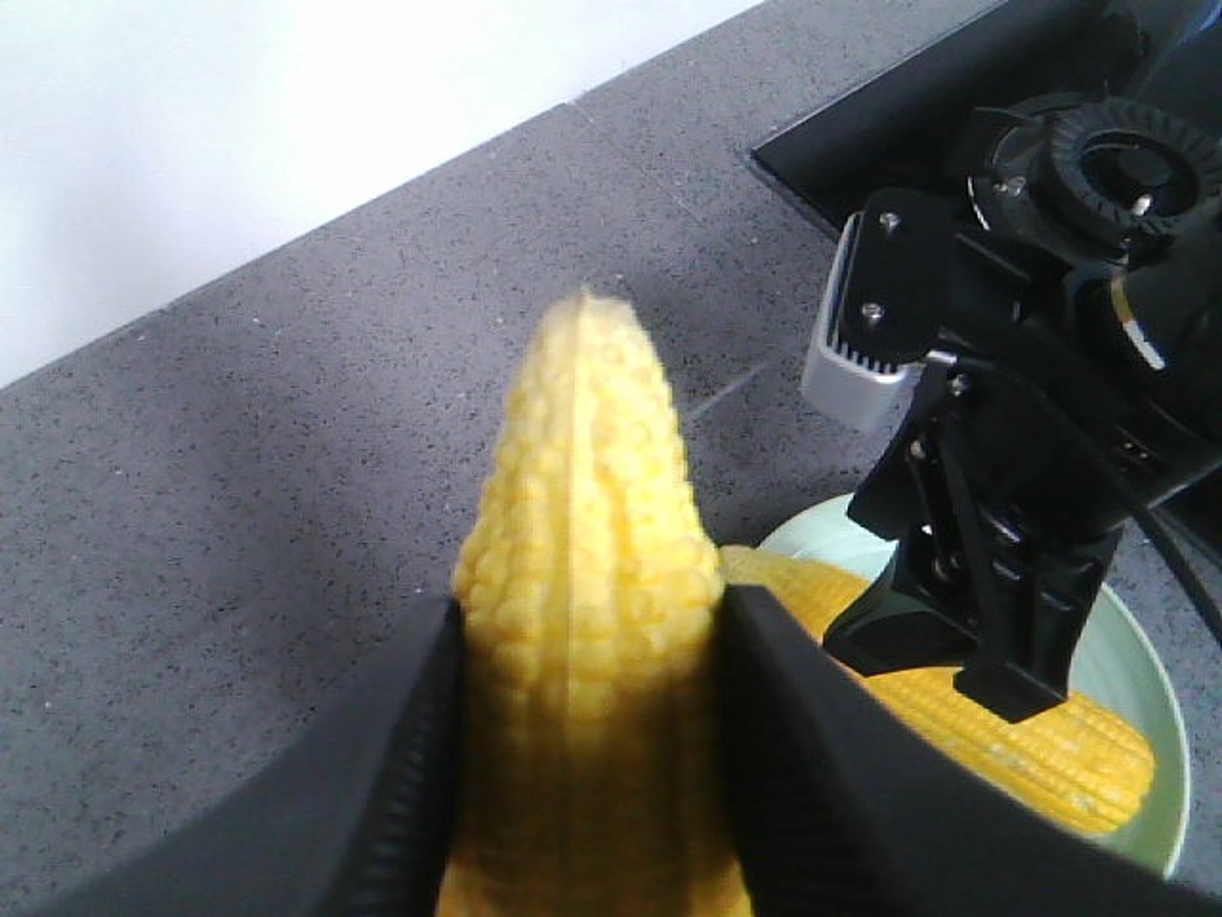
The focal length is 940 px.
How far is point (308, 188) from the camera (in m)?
0.517
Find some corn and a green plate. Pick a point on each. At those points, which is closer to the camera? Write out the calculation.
Corn: at (587, 581), depth ≈ 10.4 cm
Green plate: at (1117, 669), depth ≈ 41.4 cm
Depths: 10.4 < 41.4
Closer to the camera: corn
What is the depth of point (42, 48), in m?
0.375
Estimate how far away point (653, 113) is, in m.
0.608
